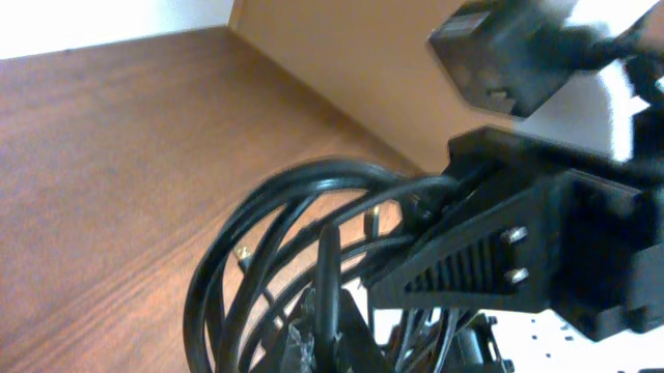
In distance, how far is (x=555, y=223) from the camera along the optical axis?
13.1 cm

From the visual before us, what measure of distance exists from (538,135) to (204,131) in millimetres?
571

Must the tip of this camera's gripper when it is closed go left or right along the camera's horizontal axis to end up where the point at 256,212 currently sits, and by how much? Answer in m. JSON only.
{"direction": "left", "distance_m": 0.027}

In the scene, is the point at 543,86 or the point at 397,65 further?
the point at 397,65

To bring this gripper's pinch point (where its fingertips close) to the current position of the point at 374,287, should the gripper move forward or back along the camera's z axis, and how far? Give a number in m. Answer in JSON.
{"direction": "forward", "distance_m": 0.042}

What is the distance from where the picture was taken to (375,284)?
13.7 centimetres

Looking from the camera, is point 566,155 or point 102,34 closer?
point 566,155

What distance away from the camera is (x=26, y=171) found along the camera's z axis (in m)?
0.42

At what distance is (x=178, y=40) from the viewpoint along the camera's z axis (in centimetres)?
77.1

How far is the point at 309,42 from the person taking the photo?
862mm

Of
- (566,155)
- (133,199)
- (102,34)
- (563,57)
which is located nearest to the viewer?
(563,57)

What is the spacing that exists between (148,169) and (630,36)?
0.54 meters

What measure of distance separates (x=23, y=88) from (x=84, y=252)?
29.9 centimetres

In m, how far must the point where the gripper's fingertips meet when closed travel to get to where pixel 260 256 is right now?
0.04

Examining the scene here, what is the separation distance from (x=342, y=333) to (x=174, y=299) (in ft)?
1.30

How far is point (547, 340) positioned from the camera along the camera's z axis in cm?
33.1

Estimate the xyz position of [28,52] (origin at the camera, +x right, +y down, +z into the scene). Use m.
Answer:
(-0.491, -0.218, 0.539)

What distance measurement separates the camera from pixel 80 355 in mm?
326

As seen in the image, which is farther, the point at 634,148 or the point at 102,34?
the point at 102,34

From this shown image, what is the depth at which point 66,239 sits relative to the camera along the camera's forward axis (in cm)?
38.8

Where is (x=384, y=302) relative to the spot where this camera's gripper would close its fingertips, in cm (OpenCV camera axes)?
(2.3, 1.4, 4.6)

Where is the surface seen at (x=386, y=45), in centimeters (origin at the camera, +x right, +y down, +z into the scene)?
(12.6, -33.6, 79.2)

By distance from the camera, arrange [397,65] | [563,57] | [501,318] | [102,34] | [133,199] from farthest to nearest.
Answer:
[397,65] > [102,34] > [133,199] > [501,318] > [563,57]

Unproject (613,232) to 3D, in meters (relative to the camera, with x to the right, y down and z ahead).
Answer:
(0.105, 0.017, 0.124)

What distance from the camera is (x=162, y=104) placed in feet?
2.00

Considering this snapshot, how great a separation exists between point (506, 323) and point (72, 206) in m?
0.53

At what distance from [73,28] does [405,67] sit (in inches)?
26.00
